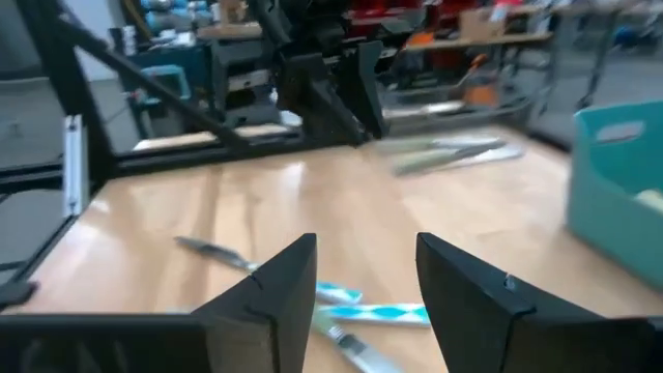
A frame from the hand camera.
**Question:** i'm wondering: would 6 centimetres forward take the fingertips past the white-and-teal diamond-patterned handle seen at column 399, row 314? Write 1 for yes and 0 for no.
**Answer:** 0

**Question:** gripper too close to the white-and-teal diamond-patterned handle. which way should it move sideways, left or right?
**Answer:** left

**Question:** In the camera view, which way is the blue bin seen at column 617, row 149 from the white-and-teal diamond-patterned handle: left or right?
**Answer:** right

